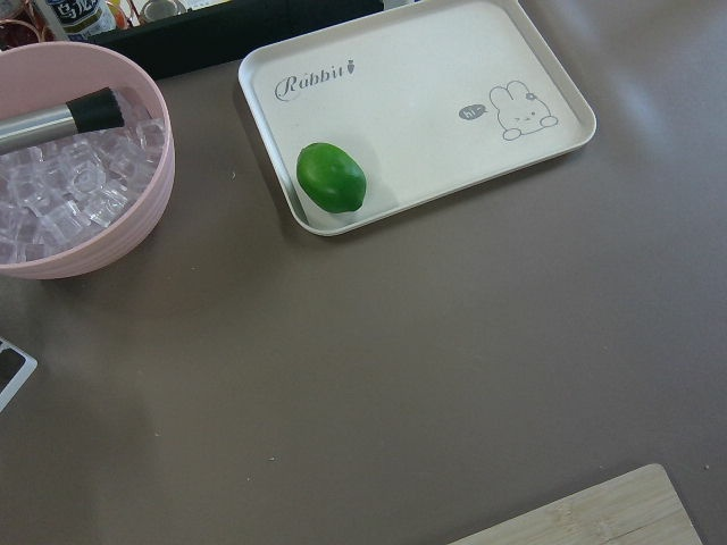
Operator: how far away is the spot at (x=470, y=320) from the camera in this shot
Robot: 44.2 cm, roughly.
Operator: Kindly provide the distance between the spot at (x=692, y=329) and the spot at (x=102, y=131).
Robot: 51.5 cm or so.
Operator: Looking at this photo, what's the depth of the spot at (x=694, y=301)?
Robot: The camera is 45.0 cm from the spot at (x=694, y=301).
